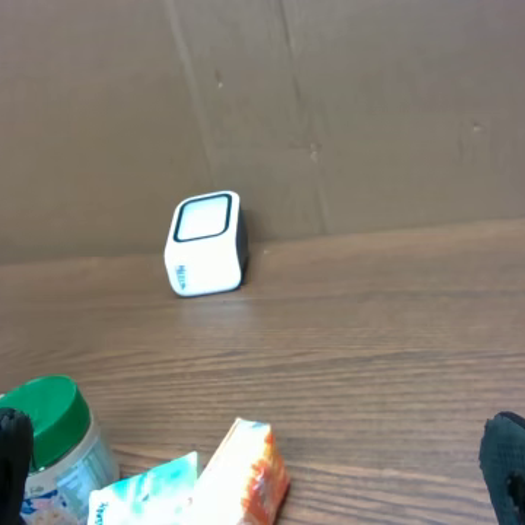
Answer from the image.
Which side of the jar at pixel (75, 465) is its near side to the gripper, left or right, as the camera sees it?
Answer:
Right.
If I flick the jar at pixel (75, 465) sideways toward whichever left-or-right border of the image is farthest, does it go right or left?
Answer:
Right.
